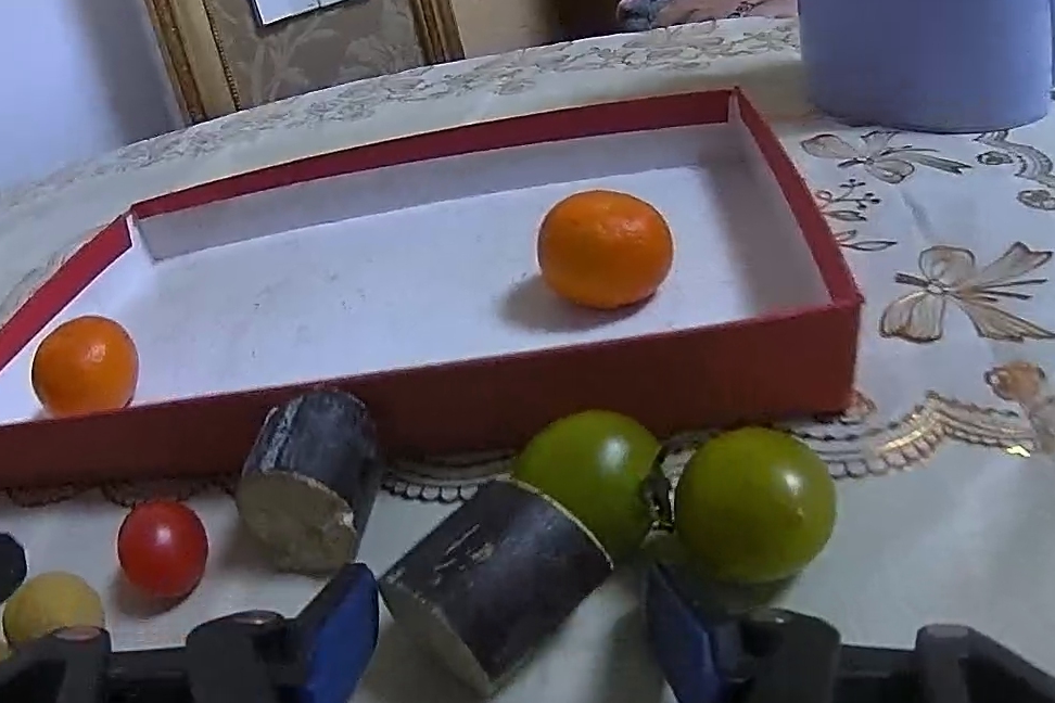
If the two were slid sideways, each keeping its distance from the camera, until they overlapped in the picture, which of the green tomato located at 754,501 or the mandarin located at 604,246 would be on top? the green tomato
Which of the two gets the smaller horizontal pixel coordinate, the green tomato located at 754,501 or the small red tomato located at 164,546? the small red tomato
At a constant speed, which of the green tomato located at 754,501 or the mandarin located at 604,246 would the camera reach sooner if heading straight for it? the green tomato
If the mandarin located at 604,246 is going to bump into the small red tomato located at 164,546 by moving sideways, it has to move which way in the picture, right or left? left
